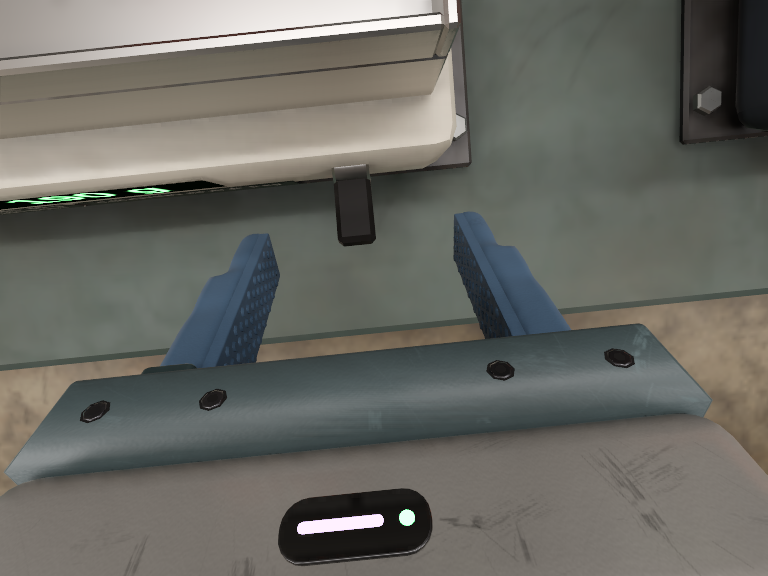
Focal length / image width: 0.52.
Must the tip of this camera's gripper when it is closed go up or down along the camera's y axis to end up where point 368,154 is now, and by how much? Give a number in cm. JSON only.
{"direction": "up", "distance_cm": 3.6}

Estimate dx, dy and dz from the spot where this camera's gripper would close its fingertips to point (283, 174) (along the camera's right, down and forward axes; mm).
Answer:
(-36, -33, 18)

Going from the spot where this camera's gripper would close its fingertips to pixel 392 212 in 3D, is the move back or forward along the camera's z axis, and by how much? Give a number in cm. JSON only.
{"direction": "forward", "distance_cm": 6.7}

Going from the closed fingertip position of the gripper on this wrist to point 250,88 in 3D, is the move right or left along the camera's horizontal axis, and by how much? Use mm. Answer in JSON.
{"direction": "left", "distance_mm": 34}

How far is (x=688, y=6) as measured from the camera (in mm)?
210

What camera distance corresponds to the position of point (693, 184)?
0.229 m

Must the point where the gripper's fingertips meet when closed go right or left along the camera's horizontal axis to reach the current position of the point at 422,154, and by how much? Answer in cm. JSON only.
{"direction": "right", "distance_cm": 2.3}

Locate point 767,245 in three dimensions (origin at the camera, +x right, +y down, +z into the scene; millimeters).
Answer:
(219, -24, 235)

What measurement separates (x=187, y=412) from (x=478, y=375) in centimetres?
5.0

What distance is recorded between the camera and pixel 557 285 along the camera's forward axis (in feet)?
0.778

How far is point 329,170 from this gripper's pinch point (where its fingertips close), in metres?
0.044

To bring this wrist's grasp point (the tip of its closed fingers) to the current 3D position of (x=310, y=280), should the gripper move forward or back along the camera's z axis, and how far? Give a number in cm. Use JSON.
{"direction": "forward", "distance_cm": 7.2}

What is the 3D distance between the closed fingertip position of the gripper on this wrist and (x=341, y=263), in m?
0.073

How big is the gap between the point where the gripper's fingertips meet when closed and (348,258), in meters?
0.072

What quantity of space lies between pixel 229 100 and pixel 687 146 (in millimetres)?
236

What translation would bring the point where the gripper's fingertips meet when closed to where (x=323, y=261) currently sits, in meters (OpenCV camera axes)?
(-0.027, 0.002, 0.071)

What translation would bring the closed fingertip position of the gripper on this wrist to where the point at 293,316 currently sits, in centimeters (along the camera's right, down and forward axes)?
(-4.5, 3.3, 7.6)

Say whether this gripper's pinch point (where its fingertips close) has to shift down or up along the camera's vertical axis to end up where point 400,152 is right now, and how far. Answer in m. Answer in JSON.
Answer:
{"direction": "up", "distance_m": 0.037}

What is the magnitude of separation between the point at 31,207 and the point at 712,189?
35.9cm

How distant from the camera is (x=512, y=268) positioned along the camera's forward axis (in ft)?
0.395
